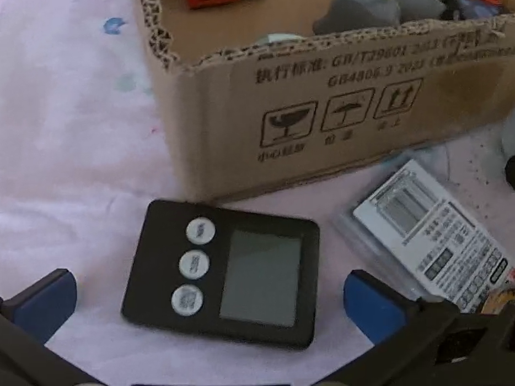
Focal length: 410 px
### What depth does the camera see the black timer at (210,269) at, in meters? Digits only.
0.146

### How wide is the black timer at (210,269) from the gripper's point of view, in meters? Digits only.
0.067

